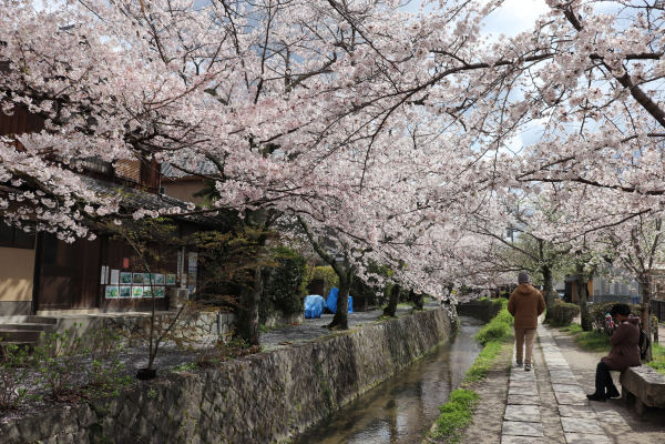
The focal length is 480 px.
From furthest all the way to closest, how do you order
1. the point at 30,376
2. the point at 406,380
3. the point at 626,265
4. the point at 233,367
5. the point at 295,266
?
the point at 295,266 > the point at 406,380 > the point at 626,265 > the point at 233,367 > the point at 30,376

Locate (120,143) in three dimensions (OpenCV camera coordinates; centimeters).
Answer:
(-313, -115, 704)

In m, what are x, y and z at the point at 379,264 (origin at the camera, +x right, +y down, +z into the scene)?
(1.72, 1.56, 17.41)

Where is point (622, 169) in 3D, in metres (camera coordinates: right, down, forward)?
(5.81, -1.06, 9.56)

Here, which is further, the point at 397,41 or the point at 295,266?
the point at 295,266

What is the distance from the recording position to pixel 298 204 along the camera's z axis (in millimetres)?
10750

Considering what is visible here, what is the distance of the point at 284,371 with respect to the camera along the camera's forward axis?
394 inches

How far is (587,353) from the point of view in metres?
13.6

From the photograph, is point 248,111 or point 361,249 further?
point 361,249

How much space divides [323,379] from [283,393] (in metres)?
2.06

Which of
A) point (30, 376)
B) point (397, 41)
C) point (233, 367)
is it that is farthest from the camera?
point (233, 367)

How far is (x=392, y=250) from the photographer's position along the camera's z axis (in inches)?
577

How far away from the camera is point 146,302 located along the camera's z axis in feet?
47.4

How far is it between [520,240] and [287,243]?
21.7m

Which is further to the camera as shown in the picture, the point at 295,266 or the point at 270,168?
the point at 295,266

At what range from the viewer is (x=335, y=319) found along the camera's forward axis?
1675 centimetres

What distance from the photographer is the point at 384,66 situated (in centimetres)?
609

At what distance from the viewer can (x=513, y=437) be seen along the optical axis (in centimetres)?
588

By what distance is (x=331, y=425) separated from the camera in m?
10.5

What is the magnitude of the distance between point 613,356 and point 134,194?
36.6 feet

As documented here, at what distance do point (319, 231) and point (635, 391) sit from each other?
1120 cm

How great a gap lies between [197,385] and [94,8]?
22.2 ft

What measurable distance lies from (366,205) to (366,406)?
17.3 ft
